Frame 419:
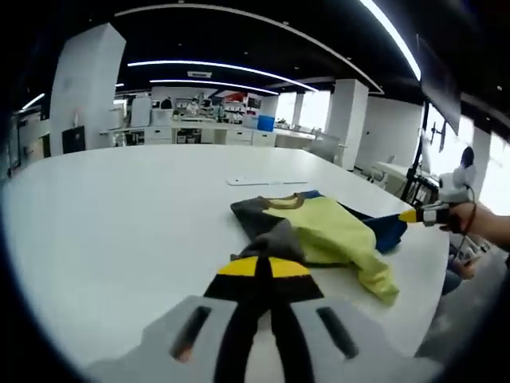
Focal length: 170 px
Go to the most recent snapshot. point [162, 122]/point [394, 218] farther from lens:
Point [162, 122]
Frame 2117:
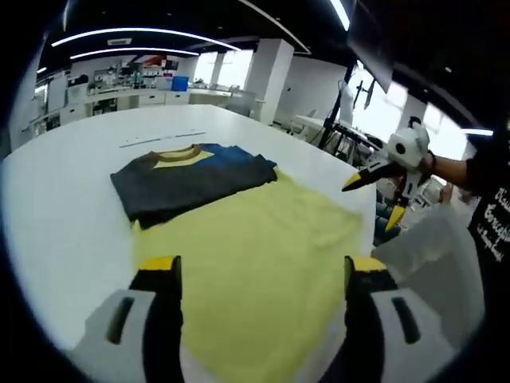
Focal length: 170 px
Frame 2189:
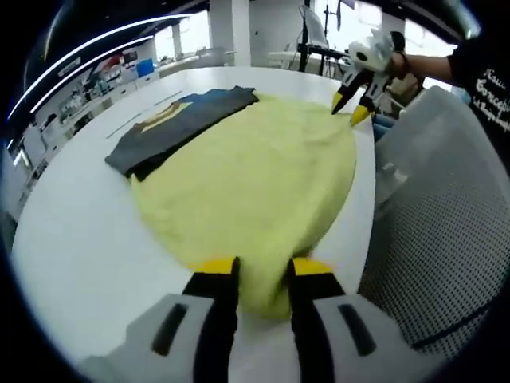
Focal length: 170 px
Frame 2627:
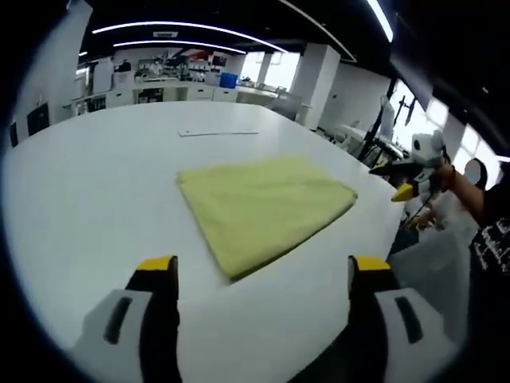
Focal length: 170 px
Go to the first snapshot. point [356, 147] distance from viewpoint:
164.1 inches
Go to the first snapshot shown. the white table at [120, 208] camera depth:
11.1 inches
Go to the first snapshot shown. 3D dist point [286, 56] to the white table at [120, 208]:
179.8 inches
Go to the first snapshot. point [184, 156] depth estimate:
27.9 inches
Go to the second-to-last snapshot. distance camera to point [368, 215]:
5.8 inches
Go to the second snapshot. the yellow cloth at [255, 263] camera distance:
7.2 inches
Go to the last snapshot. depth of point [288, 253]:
8.9 inches
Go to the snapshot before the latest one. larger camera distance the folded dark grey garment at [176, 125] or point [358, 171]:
The folded dark grey garment at [176, 125]
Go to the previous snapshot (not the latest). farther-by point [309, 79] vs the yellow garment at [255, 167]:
12.5 inches
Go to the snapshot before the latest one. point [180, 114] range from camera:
12.0 inches
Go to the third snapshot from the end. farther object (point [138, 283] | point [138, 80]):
Point [138, 80]
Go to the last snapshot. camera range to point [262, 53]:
194.4 inches
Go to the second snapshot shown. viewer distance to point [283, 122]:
187.6 inches
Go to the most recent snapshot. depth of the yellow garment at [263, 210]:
11.3 inches
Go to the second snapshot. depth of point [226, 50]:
172.1 inches
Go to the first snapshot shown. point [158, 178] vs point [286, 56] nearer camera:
Point [158, 178]
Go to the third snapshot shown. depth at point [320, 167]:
7.5 inches
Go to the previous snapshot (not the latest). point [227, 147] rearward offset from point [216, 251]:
3.6 inches
